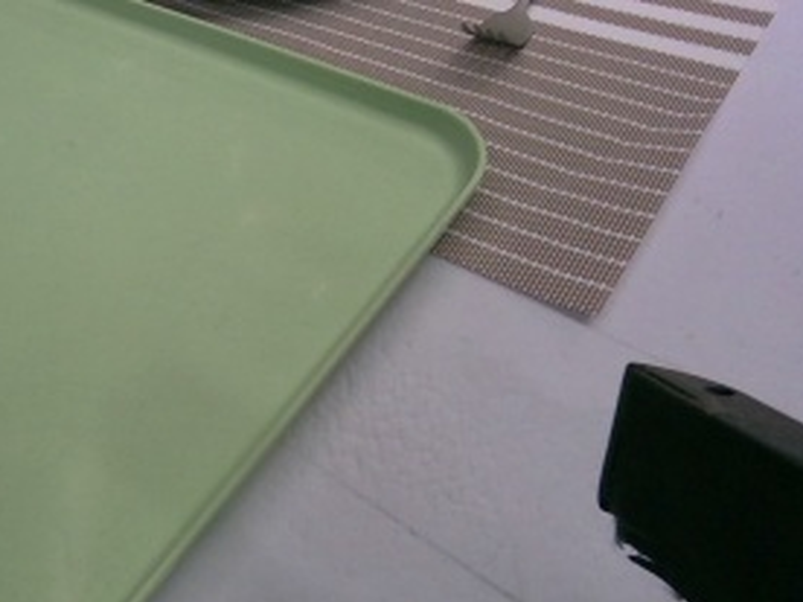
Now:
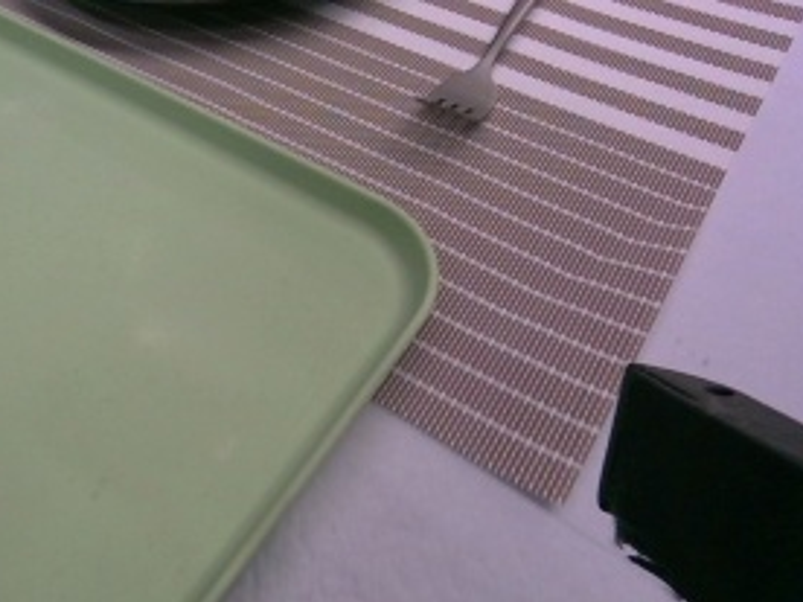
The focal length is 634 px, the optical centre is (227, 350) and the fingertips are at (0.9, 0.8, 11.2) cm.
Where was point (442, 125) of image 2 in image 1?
[486, 55]
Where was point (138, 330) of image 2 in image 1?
[241, 214]
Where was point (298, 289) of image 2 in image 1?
[369, 179]
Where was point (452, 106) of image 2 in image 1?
[495, 33]
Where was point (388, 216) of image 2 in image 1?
[441, 116]
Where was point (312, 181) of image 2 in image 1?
[374, 97]
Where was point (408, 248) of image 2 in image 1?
[461, 140]
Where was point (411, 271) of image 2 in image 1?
[463, 159]
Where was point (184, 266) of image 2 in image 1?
[274, 168]
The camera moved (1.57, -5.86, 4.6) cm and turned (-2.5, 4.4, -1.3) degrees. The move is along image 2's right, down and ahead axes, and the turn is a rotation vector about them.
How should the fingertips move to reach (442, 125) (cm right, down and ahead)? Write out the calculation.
Same point in image 1: (486, 55)
Lens distortion: small
Corrected for the turn = (486, 55) rotated by (2.5, -4.4, 1.3) degrees = (442, 35)
Disparity in y = 35 − 125 = -90 px
Pixels from centre = 35 − 350 = -315 px
Depth = (focal length × move down − pixels from centre × move ahead) ÷ disparity = (634 × (-5.86) − (-315) × 4.6) ÷ (-90) = (-3715.24 − (-1449)) ÷ (-90) = -2266.24 ÷ (-90) = 25.2 cm
Right of the camera = (x − centre x) × depth ÷ focal length = (442 − 227) × 25.2 ÷ 634 = 8.5 cm
Down from the camera = (y − centre y) × depth ÷ focal length = (125 − 350) × 25.2 ÷ 634 = -8.9 cm
From the fingertips = (right, down, depth) − fingertips = (8.5, -8.9, 25.2) − (0.9, 0.8, 11.2) = (7.6, -9.7, 14.0) cm
If I closed now, would that point be between the fingertips? no
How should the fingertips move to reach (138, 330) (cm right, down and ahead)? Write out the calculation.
Same point in image 1: (241, 214)
Lens distortion: small
Corrected for the turn = (241, 214) rotated by (2.5, -4.4, 1.3) degrees = (196, 184)
Disparity in y = 184 − 330 = -146 px
Pixels from centre = 184 − 350 = -166 px
Depth = (focal length × move down − pixels from centre × move ahead) ÷ disparity = (634 × (-5.86) − (-166) × 4.6) ÷ (-146) = (-3715.24 − (-763.6)) ÷ (-146) = -2951.64 ÷ (-146) = 20.2 cm
Right of the camera = (x − centre x) × depth ÷ focal length = (138 − 227) × 20.2 ÷ 634 = -2.8 cm
Down from the camera = (y − centre y) × depth ÷ focal length = (330 − 350) × 20.2 ÷ 634 = -0.6 cm
From the fingertips = (right, down, depth) − fingertips = (-2.8, -0.6, 20.2) − (0.9, 0.8, 11.2) = (-3.7, -1.4, 9.0) cm
If I closed now, would that point be between the fingertips? no
